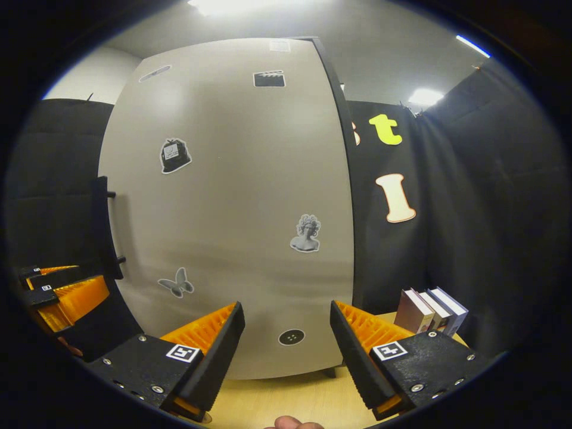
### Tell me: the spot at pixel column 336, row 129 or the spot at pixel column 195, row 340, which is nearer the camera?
spot at pixel column 195, row 340

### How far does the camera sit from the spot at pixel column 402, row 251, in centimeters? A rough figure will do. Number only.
79

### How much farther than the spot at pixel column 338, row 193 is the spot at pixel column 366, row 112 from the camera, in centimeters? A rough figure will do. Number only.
82

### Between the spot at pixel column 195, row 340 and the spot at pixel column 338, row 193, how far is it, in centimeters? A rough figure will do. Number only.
23

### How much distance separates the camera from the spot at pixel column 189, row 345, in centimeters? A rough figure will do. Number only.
7

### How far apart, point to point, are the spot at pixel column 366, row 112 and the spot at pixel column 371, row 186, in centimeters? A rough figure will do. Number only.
67

